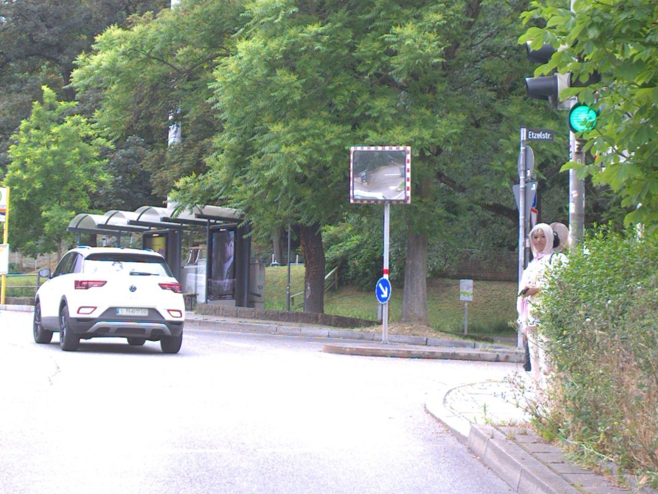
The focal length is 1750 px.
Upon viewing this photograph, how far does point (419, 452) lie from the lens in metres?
12.3

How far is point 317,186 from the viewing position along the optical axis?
121ft

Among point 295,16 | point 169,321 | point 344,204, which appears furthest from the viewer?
point 344,204

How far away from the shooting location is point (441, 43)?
32.1m

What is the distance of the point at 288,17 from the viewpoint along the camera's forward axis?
3281 cm

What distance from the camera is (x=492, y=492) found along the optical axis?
10.4 meters

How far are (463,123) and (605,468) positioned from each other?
2371 cm

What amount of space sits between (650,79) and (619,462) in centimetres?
220

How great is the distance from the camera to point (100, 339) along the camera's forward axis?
980 inches

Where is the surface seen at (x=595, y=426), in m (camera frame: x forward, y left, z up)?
(10.39, -1.58, -1.06)

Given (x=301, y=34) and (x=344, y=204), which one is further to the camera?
(x=344, y=204)

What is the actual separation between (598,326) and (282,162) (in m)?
23.3

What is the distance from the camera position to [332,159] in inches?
1429

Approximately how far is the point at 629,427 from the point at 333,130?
24671mm

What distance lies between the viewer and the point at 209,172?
4241 cm

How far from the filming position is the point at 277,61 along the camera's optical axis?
1291 inches

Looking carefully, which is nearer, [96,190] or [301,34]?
[301,34]

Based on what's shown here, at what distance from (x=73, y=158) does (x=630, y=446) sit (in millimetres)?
47179

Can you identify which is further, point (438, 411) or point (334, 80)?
point (334, 80)

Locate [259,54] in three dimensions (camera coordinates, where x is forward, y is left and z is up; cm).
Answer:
(3238, 128, 354)

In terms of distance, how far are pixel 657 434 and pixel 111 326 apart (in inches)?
632

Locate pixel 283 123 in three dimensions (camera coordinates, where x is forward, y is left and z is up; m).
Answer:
(34.77, 0.90, 2.45)

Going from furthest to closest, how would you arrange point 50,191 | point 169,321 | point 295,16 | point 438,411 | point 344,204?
1. point 50,191
2. point 344,204
3. point 295,16
4. point 169,321
5. point 438,411
